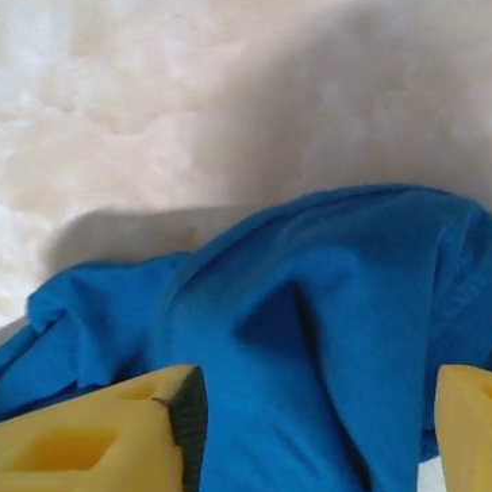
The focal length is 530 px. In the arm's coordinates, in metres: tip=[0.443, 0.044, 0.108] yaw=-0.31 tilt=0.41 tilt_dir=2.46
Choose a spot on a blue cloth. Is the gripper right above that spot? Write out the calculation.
Blue cloth: pixel (321, 314)
Going straight down, the gripper lands at: (371, 306)
Error right in the image ≈ -0.012 m
Error up in the image ≈ -0.004 m
Image right, in the arm's axes = (cos(yaw), sin(yaw)) = (cos(-0.31), sin(-0.31)) = (0.952, -0.305)
Image up, in the arm's axes = (-sin(yaw), cos(yaw)) = (0.305, 0.952)
Move = error right × image right + error up × image up = -0.012 × (0.952, -0.305) + (-0.004) × (0.305, 0.952) = (-0.013, 0.000) m
Goal = tip + move = (0.443, 0.044) + (-0.013, 0.000) = (0.430, 0.044) m
Length of the move = √((-0.013)² + 0.000²) = 0.013 m
Lined up (within 0.02 m)? 0.013 < 0.02, so yes
